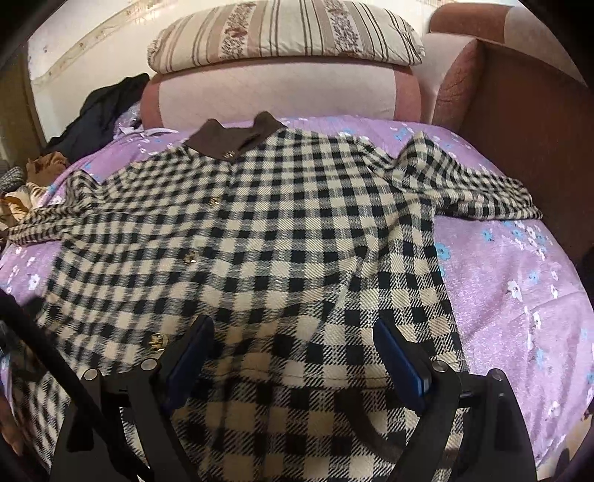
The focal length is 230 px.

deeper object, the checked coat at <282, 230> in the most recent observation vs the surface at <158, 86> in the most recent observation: the surface at <158, 86> in the most recent observation
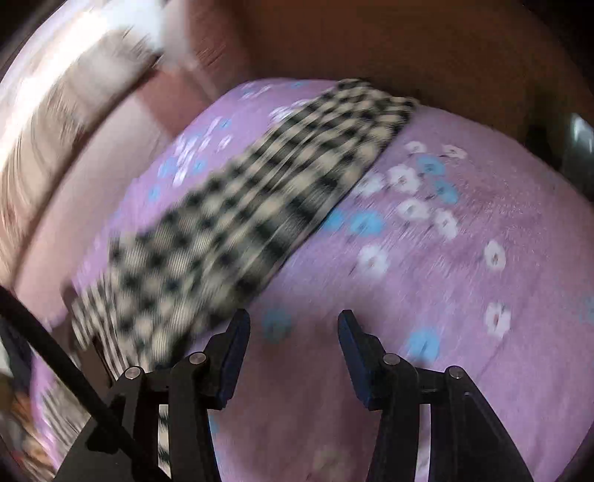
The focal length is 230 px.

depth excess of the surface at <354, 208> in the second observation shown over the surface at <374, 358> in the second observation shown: 8 cm
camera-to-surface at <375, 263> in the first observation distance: 18 cm
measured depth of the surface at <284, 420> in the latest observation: 11 cm
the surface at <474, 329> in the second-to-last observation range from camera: 14 cm
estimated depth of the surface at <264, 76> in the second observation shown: 40 cm
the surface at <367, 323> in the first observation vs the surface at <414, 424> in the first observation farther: the surface at <367, 323> in the first observation
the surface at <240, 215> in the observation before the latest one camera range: 23 cm
